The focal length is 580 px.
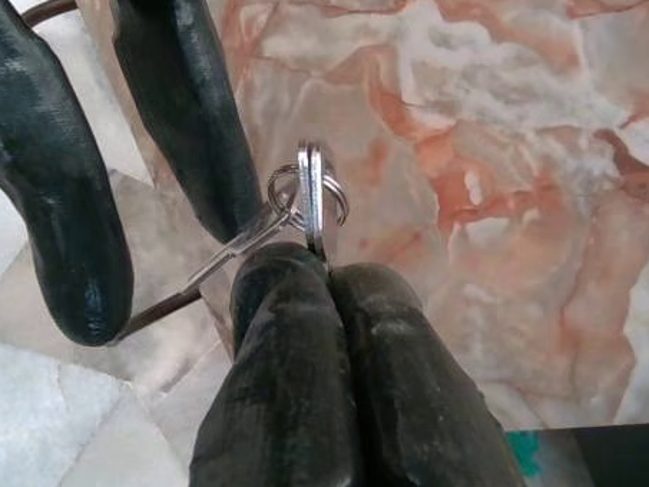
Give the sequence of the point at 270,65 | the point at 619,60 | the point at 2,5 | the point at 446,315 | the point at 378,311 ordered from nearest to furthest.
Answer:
the point at 378,311, the point at 2,5, the point at 619,60, the point at 446,315, the point at 270,65

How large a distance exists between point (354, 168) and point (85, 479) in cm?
58.8

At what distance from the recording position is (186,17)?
142 mm

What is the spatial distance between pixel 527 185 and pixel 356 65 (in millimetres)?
157

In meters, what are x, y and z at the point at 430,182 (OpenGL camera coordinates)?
(0.075, 0.044, -0.417)

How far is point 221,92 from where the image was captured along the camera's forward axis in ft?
0.49

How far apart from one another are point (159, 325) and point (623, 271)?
68.5 cm

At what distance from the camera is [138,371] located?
0.83m

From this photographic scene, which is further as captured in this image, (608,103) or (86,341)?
(608,103)

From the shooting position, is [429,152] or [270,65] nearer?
[429,152]

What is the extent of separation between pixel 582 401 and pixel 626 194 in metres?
0.14

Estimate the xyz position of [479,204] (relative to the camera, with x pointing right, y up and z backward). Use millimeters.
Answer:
(104, 27, -395)

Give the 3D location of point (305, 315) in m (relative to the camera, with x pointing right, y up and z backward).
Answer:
(-0.002, -0.009, -0.071)

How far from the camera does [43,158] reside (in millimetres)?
101

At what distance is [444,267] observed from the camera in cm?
42.8

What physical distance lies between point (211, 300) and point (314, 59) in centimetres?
33.0

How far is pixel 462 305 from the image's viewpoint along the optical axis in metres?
0.43

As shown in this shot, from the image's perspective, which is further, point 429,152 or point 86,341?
point 429,152

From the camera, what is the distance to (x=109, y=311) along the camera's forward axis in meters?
0.11

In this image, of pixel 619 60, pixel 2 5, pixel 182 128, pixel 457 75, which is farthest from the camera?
pixel 457 75

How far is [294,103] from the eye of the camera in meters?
0.49

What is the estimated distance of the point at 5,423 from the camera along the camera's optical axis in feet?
2.39

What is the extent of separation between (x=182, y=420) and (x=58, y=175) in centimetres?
80.7
